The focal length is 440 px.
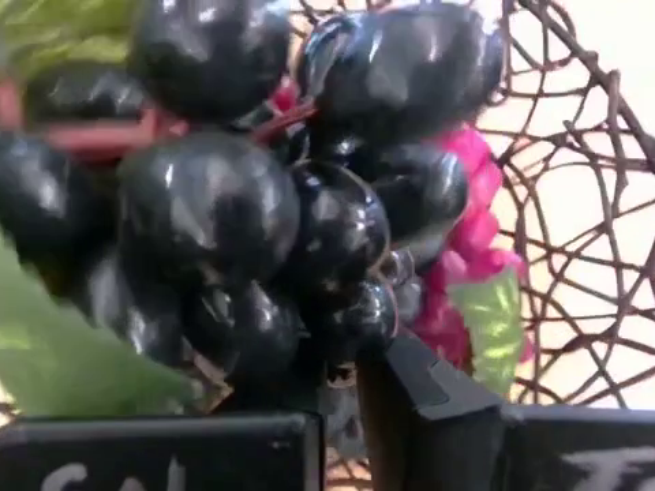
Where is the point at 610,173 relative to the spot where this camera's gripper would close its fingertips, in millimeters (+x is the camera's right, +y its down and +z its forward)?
(122, -51, 92)

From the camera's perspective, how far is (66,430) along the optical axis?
0.03 m

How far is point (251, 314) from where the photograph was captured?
74 millimetres

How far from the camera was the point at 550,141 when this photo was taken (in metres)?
0.22

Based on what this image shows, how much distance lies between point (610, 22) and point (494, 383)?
0.33 metres

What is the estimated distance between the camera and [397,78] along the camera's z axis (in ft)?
0.27

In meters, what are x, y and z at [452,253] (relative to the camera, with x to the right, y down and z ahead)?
(0.054, 0.003, 0.197)

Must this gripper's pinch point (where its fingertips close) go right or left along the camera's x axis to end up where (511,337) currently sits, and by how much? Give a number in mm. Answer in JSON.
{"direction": "right", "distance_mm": 71}

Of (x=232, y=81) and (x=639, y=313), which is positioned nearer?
(x=232, y=81)

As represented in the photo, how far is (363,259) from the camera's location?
3.11 inches

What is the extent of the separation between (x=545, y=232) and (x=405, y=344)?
0.18 meters

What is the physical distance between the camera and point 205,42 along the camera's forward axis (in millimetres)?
74

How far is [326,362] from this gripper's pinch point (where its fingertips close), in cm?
3.5

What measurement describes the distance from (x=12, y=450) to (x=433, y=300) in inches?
6.44

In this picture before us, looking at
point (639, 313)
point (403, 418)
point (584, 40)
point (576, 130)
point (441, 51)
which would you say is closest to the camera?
point (403, 418)

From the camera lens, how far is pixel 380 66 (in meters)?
0.08

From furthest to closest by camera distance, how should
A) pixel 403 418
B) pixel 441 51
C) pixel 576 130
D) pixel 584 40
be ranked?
1. pixel 584 40
2. pixel 576 130
3. pixel 441 51
4. pixel 403 418

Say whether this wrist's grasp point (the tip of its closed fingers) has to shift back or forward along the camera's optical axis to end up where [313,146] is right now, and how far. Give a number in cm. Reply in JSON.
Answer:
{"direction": "back", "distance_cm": 2.2}

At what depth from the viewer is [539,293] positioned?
222mm

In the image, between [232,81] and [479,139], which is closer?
[232,81]

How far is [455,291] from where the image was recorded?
7.14 inches

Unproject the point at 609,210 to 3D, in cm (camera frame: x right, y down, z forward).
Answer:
(12.3, -1.5, 20.3)

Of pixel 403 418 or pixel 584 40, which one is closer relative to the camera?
pixel 403 418

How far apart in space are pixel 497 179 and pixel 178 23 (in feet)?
0.59

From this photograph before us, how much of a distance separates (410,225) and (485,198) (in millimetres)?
138

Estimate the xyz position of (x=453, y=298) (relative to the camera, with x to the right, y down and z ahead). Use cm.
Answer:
(5.0, 2.1, 18.0)
